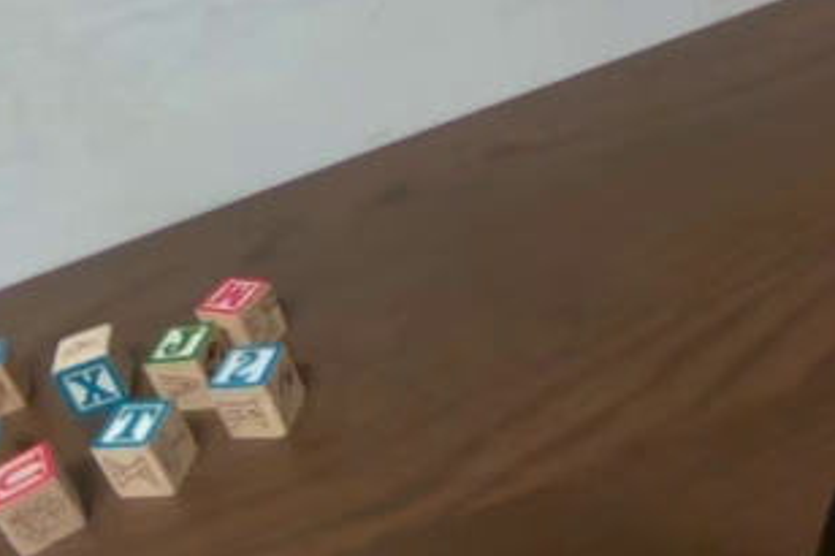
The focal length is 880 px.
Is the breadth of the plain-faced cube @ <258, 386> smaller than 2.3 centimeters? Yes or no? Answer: no
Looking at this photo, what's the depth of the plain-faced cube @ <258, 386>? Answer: Close to 14.8 inches.
